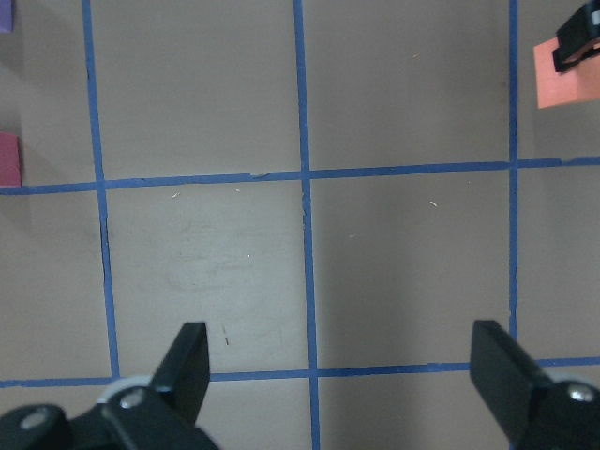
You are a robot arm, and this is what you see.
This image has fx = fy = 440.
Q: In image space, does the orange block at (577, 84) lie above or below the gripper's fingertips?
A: Above.
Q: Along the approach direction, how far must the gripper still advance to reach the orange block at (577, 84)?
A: Approximately 24.3 centimetres.
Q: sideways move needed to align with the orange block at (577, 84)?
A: Right by 21.2 centimetres.
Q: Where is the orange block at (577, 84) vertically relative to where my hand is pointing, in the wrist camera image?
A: Up by 11.0 centimetres.
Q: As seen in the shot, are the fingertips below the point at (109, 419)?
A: No.
